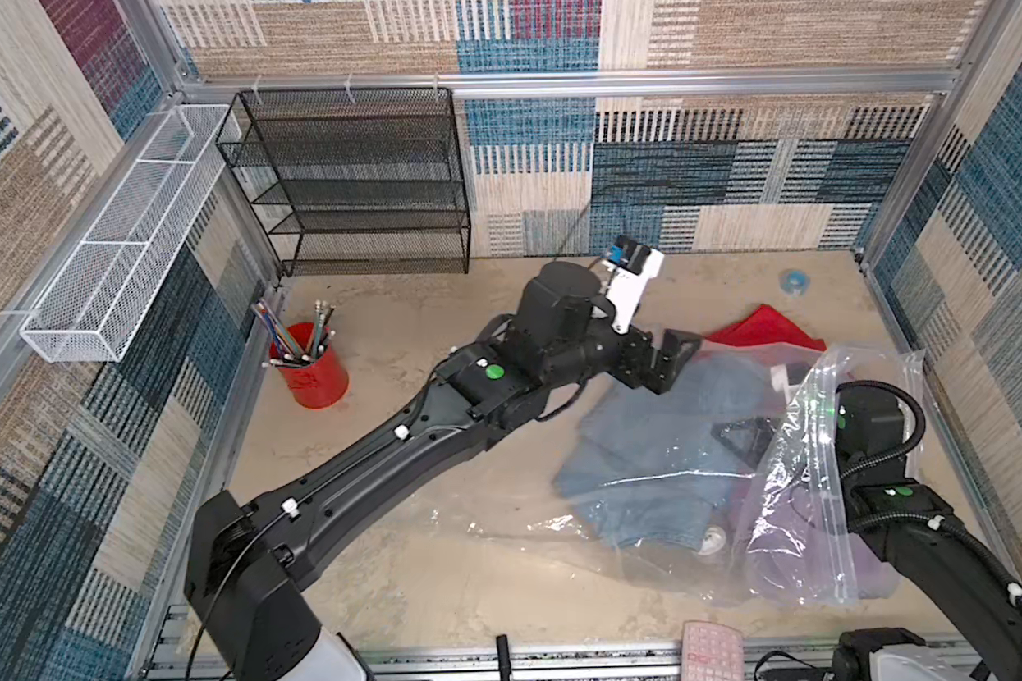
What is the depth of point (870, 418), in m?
0.642
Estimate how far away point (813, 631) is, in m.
0.806
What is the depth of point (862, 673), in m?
0.665
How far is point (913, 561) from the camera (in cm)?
57.2
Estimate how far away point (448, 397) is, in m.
0.520
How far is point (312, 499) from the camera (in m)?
0.448
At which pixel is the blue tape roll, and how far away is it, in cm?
(795, 281), 118.8 cm
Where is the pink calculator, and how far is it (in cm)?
(711, 669), 76.6 cm
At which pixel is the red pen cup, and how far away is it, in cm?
(320, 381), 98.3 cm
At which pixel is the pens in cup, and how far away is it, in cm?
(291, 356), 89.3 cm
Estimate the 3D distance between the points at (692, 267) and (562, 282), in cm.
72.9
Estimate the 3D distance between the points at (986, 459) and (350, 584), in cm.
96.1
